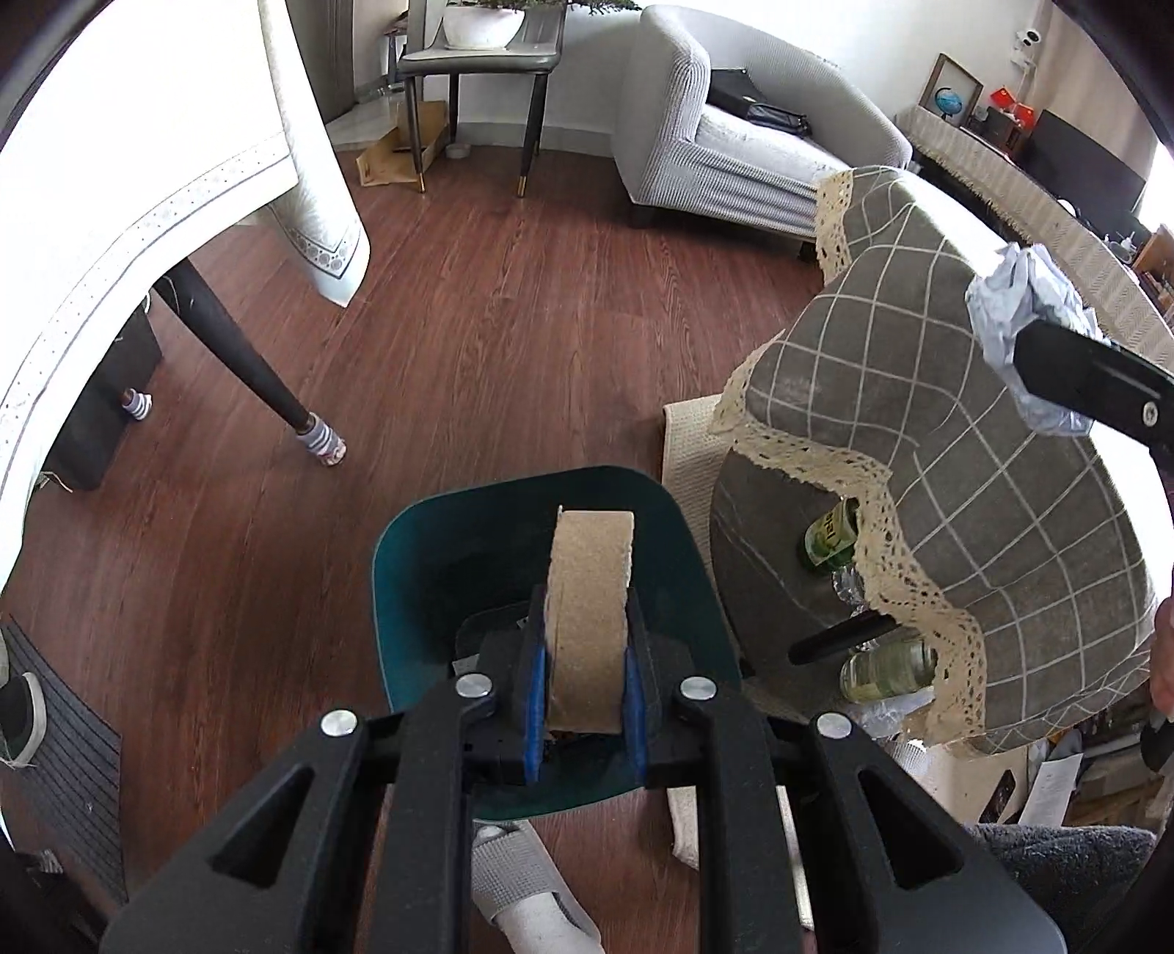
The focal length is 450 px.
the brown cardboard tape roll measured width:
18 mm
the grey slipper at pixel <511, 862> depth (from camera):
360 mm
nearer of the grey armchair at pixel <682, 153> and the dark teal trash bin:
the dark teal trash bin
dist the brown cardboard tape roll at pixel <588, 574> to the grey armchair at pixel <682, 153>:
1049 mm
